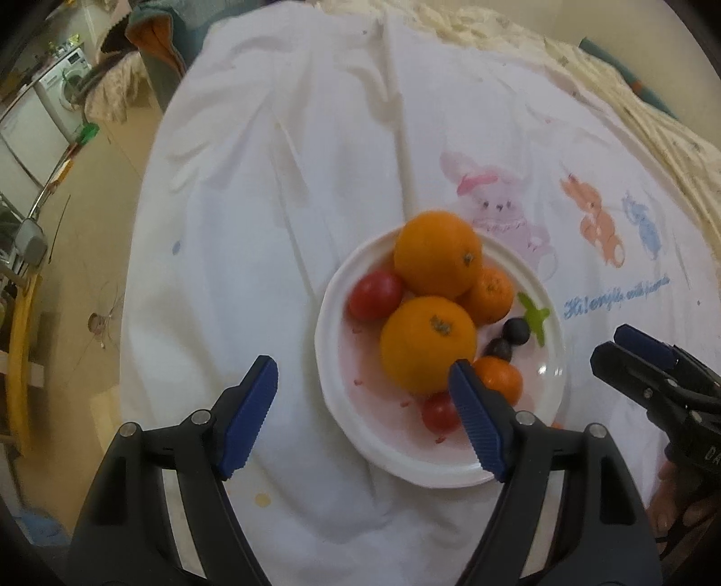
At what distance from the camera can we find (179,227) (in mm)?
171

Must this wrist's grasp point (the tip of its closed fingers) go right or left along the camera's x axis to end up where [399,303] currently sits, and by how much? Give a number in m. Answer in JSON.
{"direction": "right", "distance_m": 0.024}

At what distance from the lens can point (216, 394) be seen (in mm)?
145

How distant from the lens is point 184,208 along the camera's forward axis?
0.578 ft

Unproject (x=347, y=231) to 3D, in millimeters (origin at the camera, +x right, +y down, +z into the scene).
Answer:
(-12, -45, 214)

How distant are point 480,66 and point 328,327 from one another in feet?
1.898

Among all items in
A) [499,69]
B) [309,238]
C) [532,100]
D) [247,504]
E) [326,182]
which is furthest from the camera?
[499,69]

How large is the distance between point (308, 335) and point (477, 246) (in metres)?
0.126

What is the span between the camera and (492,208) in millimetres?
242

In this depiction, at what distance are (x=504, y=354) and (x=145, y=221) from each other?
335 mm

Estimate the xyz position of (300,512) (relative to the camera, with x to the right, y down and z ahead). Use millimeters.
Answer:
(-39, 140, 130)

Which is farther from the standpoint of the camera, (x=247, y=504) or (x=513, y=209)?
(x=513, y=209)

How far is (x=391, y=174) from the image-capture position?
0.786 feet

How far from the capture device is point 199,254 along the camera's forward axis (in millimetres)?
166

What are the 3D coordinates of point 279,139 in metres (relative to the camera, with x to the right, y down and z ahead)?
(-0.082, -0.149, 0.239)

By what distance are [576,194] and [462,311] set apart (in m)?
0.273

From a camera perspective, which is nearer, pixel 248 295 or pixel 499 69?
pixel 248 295

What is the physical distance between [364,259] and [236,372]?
0.375 feet

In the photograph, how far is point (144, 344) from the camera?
151 millimetres

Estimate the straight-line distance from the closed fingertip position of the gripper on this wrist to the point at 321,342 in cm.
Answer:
4.4

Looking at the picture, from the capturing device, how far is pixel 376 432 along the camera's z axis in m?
0.154

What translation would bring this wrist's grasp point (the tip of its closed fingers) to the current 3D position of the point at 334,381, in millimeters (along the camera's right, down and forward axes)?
(-16, 20, 28)

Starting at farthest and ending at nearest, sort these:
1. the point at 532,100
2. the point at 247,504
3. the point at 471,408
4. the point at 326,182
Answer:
the point at 532,100 > the point at 326,182 > the point at 247,504 > the point at 471,408

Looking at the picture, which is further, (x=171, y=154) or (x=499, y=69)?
(x=499, y=69)

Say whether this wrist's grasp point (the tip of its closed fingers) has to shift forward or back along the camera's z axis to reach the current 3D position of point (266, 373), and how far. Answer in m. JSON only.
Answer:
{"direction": "back", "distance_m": 0.029}

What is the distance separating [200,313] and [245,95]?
0.254m

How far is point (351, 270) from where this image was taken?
0.621ft
